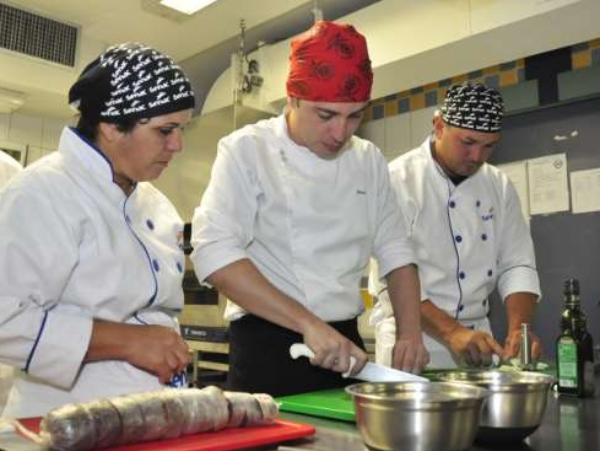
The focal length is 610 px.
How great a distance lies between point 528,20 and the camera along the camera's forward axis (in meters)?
2.61

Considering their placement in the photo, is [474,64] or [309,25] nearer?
[474,64]

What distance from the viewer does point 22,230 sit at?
3.33 ft

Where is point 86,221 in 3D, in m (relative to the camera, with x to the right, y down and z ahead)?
(-0.39, -0.01, 1.10)

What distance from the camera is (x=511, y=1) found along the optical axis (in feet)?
8.66

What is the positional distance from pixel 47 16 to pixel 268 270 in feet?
8.92

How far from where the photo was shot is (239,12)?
342cm

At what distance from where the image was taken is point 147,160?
3.97 ft

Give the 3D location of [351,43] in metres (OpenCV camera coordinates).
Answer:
(0.13, -0.44, 1.49)

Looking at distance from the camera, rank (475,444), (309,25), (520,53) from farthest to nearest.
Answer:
(309,25)
(520,53)
(475,444)

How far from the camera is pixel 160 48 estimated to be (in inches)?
157

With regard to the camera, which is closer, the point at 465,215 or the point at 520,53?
the point at 465,215

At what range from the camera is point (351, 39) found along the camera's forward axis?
1.49m

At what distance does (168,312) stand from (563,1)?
2114 millimetres

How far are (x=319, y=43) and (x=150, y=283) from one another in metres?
0.71

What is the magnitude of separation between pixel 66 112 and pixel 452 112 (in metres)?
2.93

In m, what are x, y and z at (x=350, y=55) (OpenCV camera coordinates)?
(0.12, -0.41, 1.47)

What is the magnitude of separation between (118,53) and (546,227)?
2.56 m

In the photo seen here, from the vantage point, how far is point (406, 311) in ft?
5.16

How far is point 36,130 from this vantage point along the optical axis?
4.07 meters

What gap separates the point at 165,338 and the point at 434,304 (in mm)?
1036

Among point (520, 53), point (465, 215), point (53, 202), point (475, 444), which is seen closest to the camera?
point (475, 444)

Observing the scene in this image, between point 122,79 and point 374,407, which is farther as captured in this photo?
point 122,79
